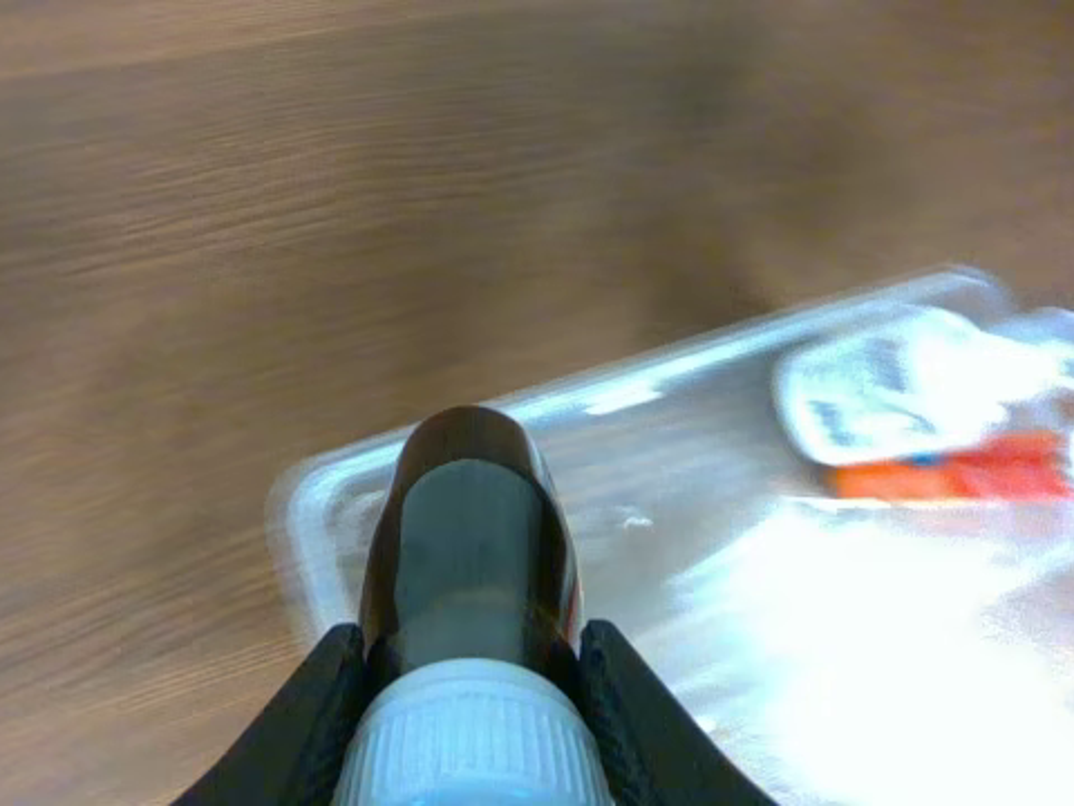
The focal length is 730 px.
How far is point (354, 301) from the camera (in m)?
0.36
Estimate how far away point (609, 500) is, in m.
0.37
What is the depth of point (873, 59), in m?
0.45
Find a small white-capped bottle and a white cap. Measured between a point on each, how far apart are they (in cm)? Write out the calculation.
Small white-capped bottle: pixel (898, 390), depth ≈ 31.6 cm
White cap: pixel (470, 737), depth ≈ 6.8 cm
Offset across the image ≈ 18.8 cm
Depth offset = 31.6 − 6.8 = 24.8 cm
Distance = √(offset across the image² + depth offset²) = √(18.8² + 24.8²) = 31.1 cm
